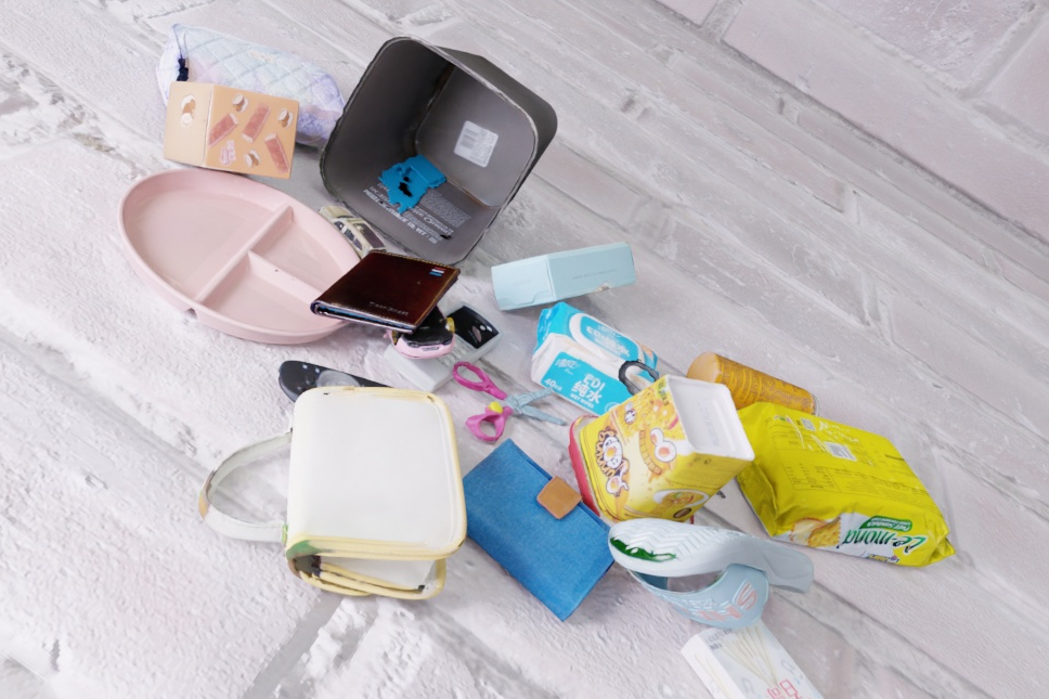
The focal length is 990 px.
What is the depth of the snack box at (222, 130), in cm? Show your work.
Edges: (165, 119), (295, 140)
Real size across the line of sight ≈ 12.7 cm
Apparent size = √((295 - 165)² + (140 - 119)²) = 132 px
Depth = focal length · real size / apparent size = 990 · 12.7 / 132 = 95.2 cm
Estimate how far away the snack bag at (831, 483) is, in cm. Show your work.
Edges: (735, 478), (948, 528)
Real size across the line of sight ≈ 22.9 cm
Apparent size = √((948 - 735)² + (528 - 478)²) = 219 px
Depth = focal length · real size / apparent size = 990 · 22.9 / 219 = 103.5 cm
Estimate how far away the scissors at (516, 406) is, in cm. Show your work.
Edges: (465, 423), (567, 423)
Real size across the line of sight ≈ 9.4 cm
Apparent size = 567 - 465 = 102 px
Depth = focal length · real size / apparent size = 990 · 9.4 / 102 = 91.2 cm
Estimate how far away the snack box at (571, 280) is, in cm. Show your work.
Edges: (493, 290), (634, 262)
Real size across the line of sight ≈ 15.7 cm
Apparent size = √((634 - 493)² + (290 - 262)²) = 144 px
Depth = focal length · real size / apparent size = 990 · 15.7 / 144 = 107.9 cm
